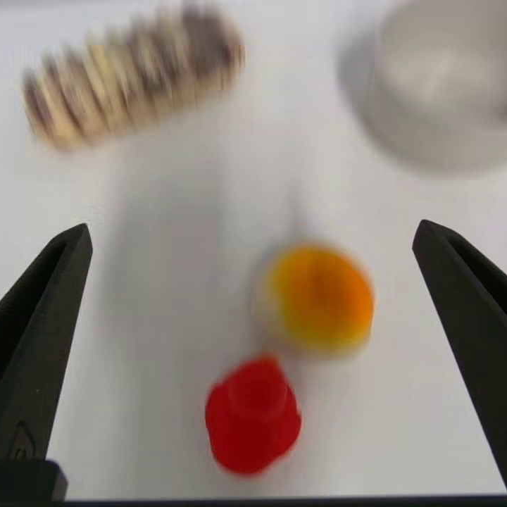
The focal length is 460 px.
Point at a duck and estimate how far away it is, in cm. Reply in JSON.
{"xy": [252, 415], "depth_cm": 19.8}
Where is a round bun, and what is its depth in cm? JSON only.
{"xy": [318, 299], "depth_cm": 21.6}
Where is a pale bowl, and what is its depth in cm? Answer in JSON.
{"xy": [477, 84], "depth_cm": 30.5}
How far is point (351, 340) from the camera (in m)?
0.21
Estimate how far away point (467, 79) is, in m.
0.31
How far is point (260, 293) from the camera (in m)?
0.23
